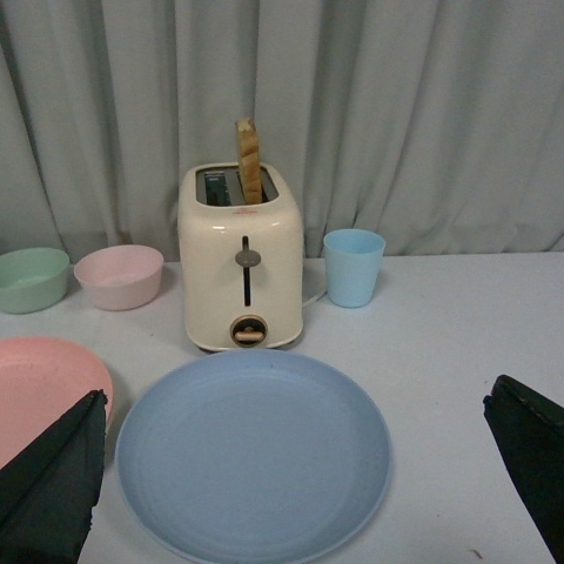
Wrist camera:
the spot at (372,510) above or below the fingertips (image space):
below
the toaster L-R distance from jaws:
left by 0.8 cm
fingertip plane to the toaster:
33.8 cm
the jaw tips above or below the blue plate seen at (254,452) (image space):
above
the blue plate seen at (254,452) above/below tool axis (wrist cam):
down by 25.5 cm
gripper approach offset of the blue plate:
20.1 cm
